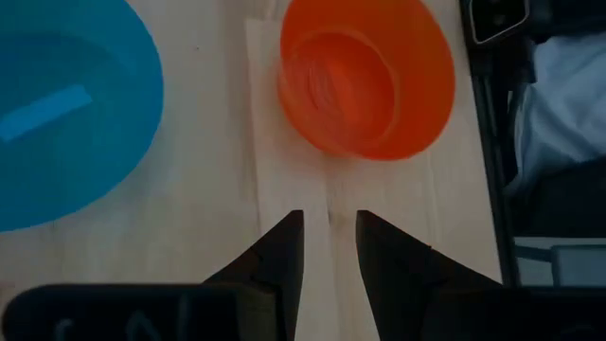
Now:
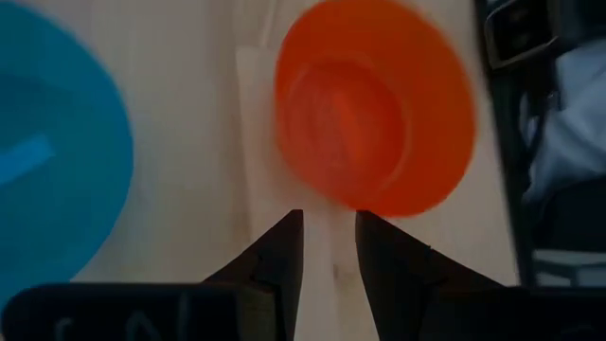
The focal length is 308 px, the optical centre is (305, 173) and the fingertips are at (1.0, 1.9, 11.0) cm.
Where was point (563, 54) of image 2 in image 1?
[543, 43]
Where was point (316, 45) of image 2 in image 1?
[316, 16]
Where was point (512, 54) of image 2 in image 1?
[491, 34]
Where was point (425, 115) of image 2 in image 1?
[411, 80]
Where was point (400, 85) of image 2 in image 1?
[388, 54]
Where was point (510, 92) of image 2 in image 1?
[491, 72]
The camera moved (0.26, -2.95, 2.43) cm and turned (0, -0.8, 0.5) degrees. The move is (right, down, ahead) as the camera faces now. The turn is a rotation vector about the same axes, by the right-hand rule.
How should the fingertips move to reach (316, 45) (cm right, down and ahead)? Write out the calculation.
In image 1: (316, 16)
Lens distortion: small
Corrected for the turn = (316, 16) rotated by (0, 0.8, -0.5) degrees = (319, 16)
Shift in y = 16 − 45 = -29 px
Pixels from centre = 16 − 173 = -157 px
Depth = (focal length × move down − pixels from centre × move ahead) ÷ shift = (308 × (-2.95) − (-157) × 2.43) ÷ (-29) = (-908.6 − (-381.51)) ÷ (-29) = -527.09 ÷ (-29) = 18.2 cm
Right of the camera = (x − centre x) × depth ÷ focal length = (316 − 305) × 18.2 ÷ 308 = 0.6 cm
Down from the camera = (y − centre y) × depth ÷ focal length = (45 − 173) × 18.2 ÷ 308 = -7.6 cm
From the fingertips = (right, down, depth) − fingertips = (0.6, -7.6, 18.2) − (1.0, 1.9, 11.0) = (-0.4, -9.5, 7.2) cm
Would the fingertips close on that exact spot? no
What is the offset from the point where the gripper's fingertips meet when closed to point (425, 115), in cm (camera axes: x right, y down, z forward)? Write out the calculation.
In image 1: (411, 80)
Lens distortion: small
Corrected for the turn = (411, 80) rotated by (0, 0.8, -0.5) degrees = (415, 79)
Shift in y = 79 − 115 = -36 px
Pixels from centre = 79 − 173 = -94 px
Depth = (focal length × move down − pixels from centre × move ahead) ÷ shift = (308 × (-2.95) − (-94) × 2.43) ÷ (-36) = (-908.6 − (-228.42)) ÷ (-36) = -680.18 ÷ (-36) = 18.9 cm
Right of the camera = (x − centre x) × depth ÷ focal length = (425 − 305) × 18.9 ÷ 308 = 7.4 cm
Down from the camera = (y − centre y) × depth ÷ focal length = (115 − 173) × 18.9 ÷ 308 = -3.6 cm
From the fingertips = (right, down, depth) − fingertips = (7.4, -3.6, 18.9) − (1.0, 1.9, 11.0) = (6.4, -5.5, 7.9) cm
Would the fingertips close on that exact spot? no
